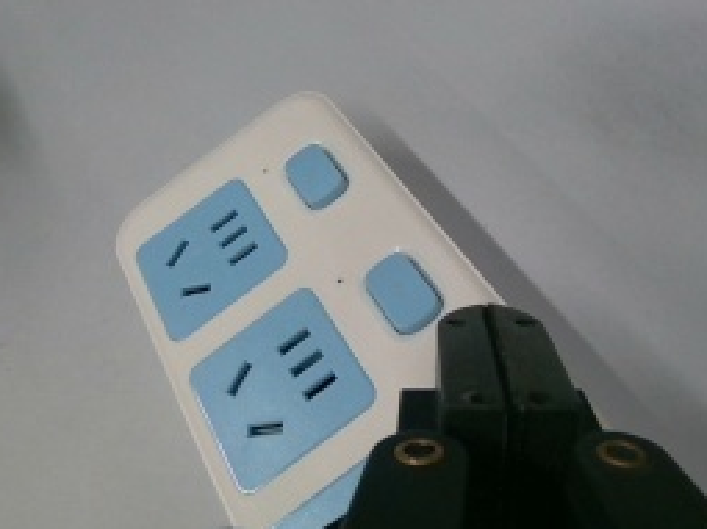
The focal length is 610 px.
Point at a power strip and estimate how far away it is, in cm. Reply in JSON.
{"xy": [295, 267], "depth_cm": 13.9}
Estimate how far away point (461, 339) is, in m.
0.091
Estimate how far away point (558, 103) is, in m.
0.173
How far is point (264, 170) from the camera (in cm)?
15.5
